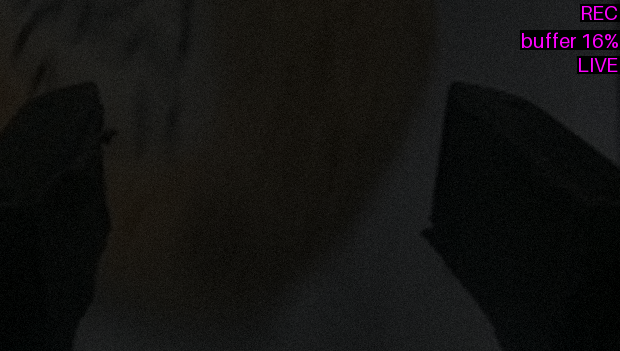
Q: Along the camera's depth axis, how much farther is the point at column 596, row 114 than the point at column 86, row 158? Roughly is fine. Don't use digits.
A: one hundred six millimetres
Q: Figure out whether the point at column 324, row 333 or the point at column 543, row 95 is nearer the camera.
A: the point at column 324, row 333
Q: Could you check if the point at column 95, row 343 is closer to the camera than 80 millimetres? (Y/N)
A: N
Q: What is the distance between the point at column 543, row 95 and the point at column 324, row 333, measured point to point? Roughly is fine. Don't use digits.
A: ninety-six millimetres
